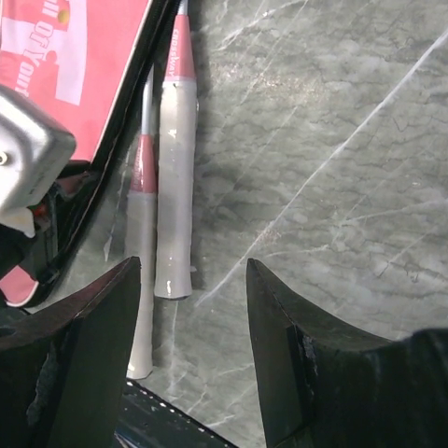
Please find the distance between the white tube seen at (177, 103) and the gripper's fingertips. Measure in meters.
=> ~0.150m.
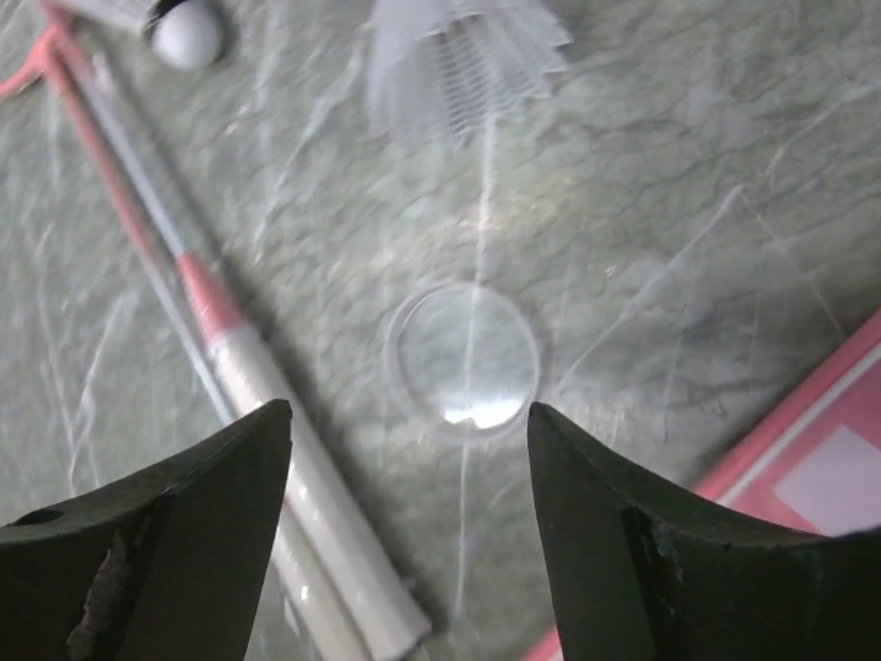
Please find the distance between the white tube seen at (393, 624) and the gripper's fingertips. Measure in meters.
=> ~0.144m.
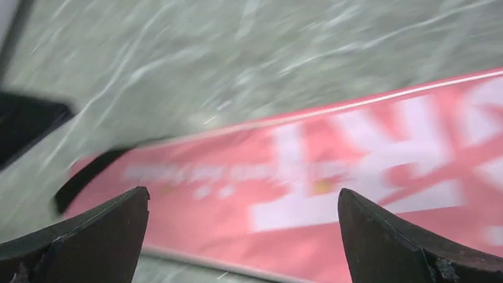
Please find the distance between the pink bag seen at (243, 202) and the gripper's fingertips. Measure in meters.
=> ~0.166m.
